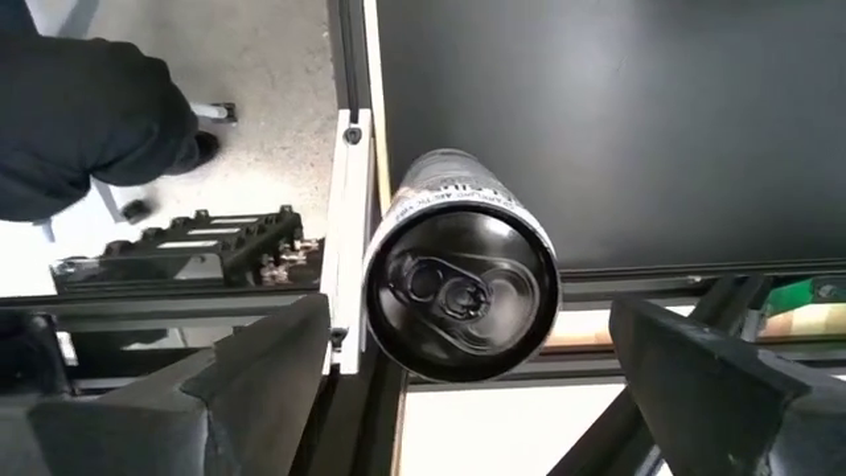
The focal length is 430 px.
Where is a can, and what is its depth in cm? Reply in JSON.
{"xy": [463, 288], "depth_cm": 11.3}
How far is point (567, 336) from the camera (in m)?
0.28
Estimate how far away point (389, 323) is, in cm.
11.6
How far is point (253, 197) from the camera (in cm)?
96.6
